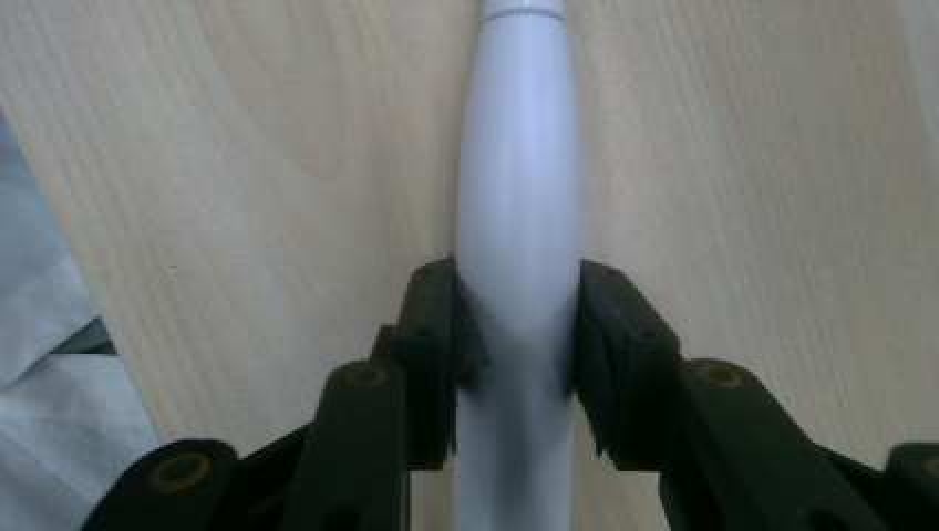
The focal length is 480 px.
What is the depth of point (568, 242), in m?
0.085
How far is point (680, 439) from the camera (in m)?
0.068
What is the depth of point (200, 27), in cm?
10.4
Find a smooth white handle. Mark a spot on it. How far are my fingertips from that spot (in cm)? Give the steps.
Where the fingertips would meet: at (506, 293), depth ≈ 11.2 cm
Smooth white handle: at (519, 164), depth ≈ 8.2 cm
Forward = object depth - fingertip depth = 8.2 - 11.2 = -3.0 cm
Right of the fingertips ≈ 0.0 cm
Down from the fingertips ≈ -2.4 cm
Total distance = sqrt(forward^2 + right^2 + down^2) = sqrt((-3.0)^2 + 0.0^2 + (-2.4)^2) = 3.8 cm
